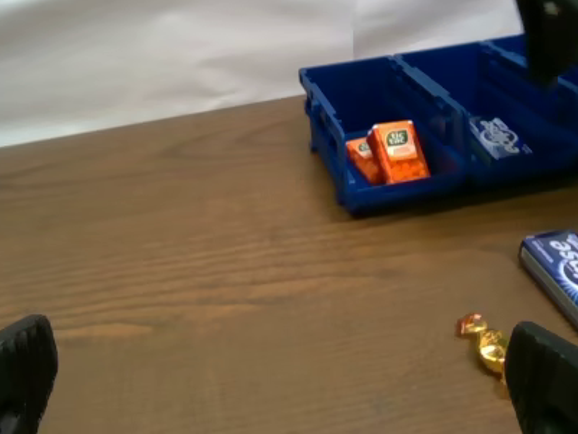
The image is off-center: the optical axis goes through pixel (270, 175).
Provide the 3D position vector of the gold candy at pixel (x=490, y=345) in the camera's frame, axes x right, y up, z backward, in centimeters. (12.6, -9.7, -26.6)
